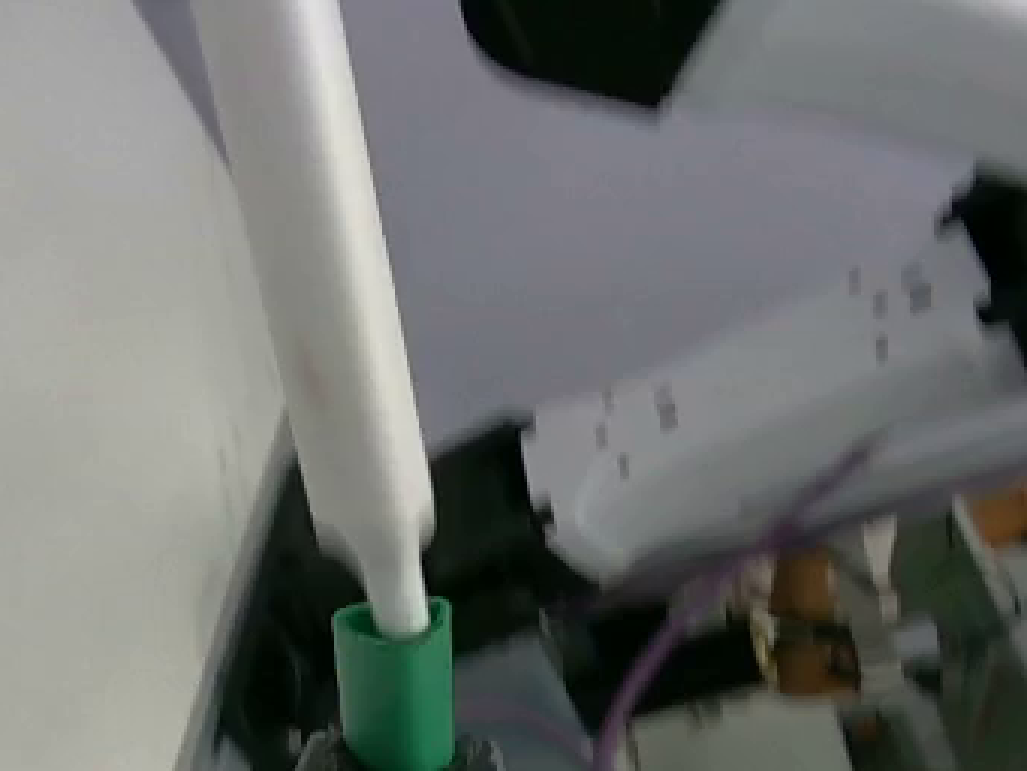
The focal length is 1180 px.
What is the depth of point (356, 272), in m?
0.116
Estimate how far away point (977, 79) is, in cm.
31.9
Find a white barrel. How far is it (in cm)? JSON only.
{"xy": [305, 218], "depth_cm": 11.4}
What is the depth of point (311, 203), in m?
0.113
